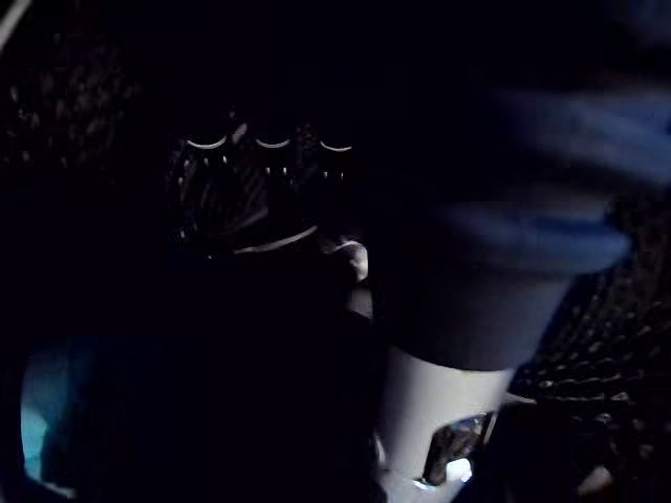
<question>The spot at (613, 239) and the spot at (633, 81): which of them is farther from the lens?</question>
<answer>spot at (613, 239)</answer>
<question>What depth does the camera see the spot at (514, 333) at? Give it in mm. Leave out the unit.</question>
<answer>71</answer>
<question>What's the distance to the spot at (506, 340) from the camera position? Give it in mm. Leave out the unit.</question>
<answer>64</answer>
<question>Estimate how far from the lens the spot at (535, 321) is. Give it in mm. Leave out the unit.</question>
<answer>87</answer>
<question>Report the depth value at the spot at (611, 249). Give it in mm. Leave out the unit.</question>
<answer>67</answer>
